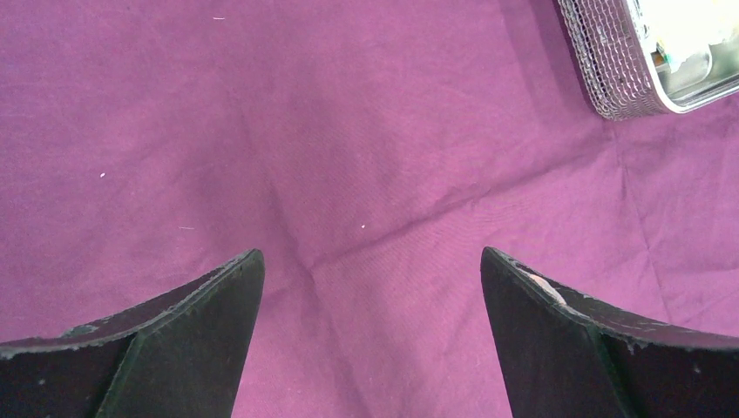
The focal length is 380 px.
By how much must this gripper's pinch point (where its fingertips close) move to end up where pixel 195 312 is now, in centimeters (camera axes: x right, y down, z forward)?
(-4.2, 0.6, -5.7)

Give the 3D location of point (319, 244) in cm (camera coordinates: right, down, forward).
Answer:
(-4.2, 2.5, 28.0)

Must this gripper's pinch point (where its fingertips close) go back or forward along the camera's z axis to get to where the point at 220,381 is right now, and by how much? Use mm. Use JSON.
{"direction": "back", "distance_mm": 43}

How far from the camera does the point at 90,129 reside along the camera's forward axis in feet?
0.795

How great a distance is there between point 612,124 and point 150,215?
1.315ft

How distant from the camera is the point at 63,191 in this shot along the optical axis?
0.238 metres

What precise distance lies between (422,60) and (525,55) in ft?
0.328

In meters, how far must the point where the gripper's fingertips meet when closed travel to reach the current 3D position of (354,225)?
0.139

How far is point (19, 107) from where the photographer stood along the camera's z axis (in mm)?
233

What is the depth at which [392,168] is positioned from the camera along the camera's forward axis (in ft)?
0.974

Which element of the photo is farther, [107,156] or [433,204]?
[433,204]

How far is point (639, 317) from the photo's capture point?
83mm

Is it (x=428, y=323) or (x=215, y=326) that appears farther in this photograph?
(x=428, y=323)

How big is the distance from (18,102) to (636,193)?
1.627 ft

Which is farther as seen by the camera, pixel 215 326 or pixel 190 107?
pixel 190 107

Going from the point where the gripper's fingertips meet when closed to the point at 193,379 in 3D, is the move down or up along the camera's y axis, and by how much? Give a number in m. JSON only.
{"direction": "down", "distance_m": 0.022}

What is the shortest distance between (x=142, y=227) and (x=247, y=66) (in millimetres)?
133

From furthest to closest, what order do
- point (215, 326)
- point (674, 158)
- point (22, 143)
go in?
1. point (674, 158)
2. point (22, 143)
3. point (215, 326)

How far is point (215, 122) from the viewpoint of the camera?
263 mm

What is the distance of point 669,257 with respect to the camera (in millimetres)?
373

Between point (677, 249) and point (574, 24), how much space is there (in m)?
0.246

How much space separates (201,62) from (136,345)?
244 millimetres

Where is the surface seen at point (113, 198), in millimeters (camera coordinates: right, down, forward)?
(-172, -7, 245)

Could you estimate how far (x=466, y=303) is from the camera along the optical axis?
0.312 meters

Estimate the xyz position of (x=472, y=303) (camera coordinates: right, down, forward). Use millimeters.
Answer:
(81, 78, 314)

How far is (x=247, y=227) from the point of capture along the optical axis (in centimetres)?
26.7

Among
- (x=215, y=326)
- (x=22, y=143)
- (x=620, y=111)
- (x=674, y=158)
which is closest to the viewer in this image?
(x=215, y=326)
